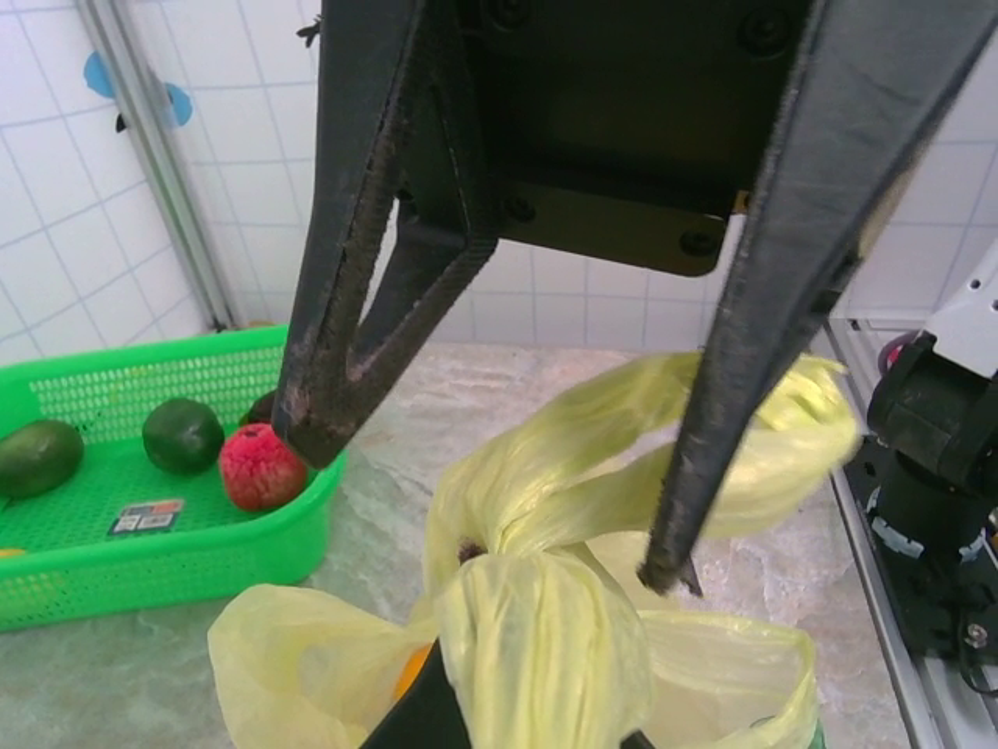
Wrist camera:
- The green basket seen at (x=78, y=570) would fall on which page of a book spread, left or right, if the image is printed mirrored?
= right
- Seen through the back of a slide of this image, which side holds the green basket seen at (x=78, y=570), left or right?
= right
